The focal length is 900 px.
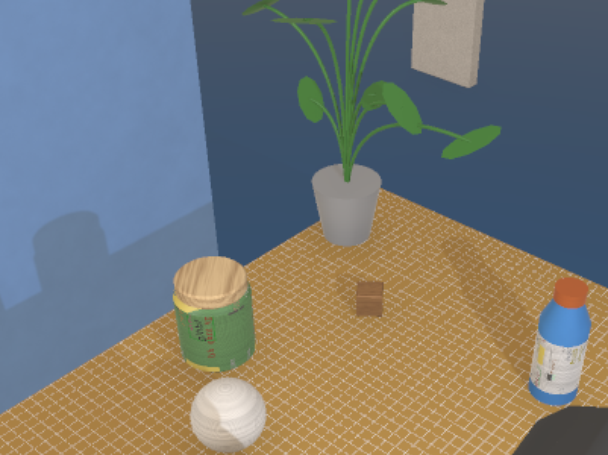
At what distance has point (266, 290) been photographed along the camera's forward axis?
1007mm

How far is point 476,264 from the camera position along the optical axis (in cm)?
103.6

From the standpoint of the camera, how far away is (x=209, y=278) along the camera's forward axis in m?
0.868

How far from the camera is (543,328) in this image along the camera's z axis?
805 mm

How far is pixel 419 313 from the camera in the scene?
964mm

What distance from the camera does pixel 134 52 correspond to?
50.35 inches

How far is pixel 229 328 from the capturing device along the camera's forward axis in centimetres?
86.4

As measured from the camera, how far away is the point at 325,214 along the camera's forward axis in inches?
41.56
